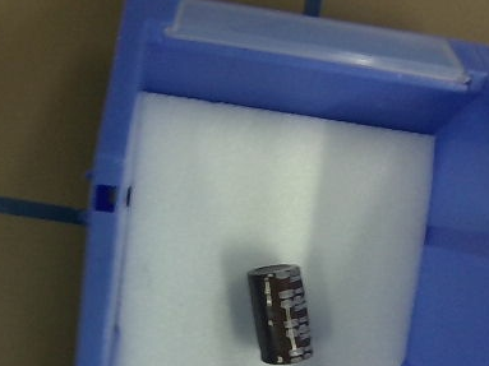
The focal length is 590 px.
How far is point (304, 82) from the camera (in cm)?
31.3
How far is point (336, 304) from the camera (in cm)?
36.2
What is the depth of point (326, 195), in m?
0.355
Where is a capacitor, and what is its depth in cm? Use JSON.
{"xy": [277, 287], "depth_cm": 33.3}
